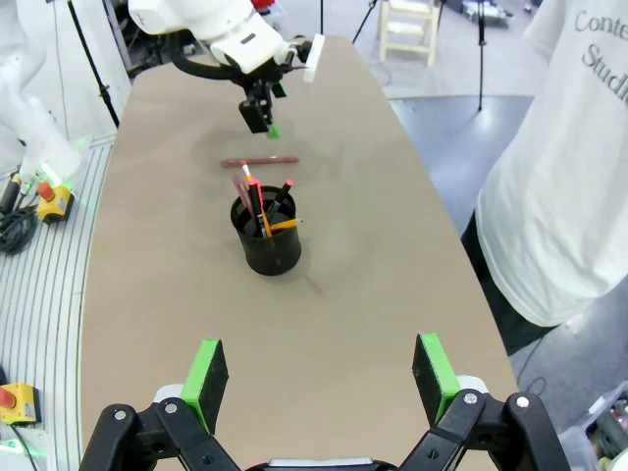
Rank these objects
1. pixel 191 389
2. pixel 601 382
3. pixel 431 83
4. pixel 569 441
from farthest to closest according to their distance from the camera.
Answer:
1. pixel 431 83
2. pixel 601 382
3. pixel 569 441
4. pixel 191 389

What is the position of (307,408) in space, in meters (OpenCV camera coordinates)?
(-0.008, 0.200, 0.403)

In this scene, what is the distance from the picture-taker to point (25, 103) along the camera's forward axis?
1.955ft

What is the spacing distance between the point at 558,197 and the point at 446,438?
497 mm

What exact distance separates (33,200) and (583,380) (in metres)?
2.10

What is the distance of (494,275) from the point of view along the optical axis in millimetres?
611

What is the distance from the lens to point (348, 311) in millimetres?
470

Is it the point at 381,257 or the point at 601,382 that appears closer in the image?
the point at 381,257

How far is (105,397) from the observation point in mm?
405

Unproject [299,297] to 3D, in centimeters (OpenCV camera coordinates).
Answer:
(-1.9, 7.3, 48.3)

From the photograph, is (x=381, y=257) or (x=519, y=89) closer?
(x=381, y=257)

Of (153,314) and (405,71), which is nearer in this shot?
(153,314)

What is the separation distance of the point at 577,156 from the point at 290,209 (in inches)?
15.73

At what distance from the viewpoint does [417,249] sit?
51.7 centimetres

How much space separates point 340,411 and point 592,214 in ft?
1.40

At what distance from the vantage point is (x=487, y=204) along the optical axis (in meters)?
0.62

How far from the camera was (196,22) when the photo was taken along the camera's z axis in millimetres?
367

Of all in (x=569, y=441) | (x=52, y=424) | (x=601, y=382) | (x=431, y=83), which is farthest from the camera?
(x=431, y=83)

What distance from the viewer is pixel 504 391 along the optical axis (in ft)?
1.30

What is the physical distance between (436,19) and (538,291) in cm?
252.7

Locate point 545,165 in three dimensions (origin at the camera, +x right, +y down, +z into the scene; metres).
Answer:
(0.342, -0.117, 0.443)

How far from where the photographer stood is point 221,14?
1.192 ft

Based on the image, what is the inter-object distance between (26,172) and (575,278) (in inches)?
49.28
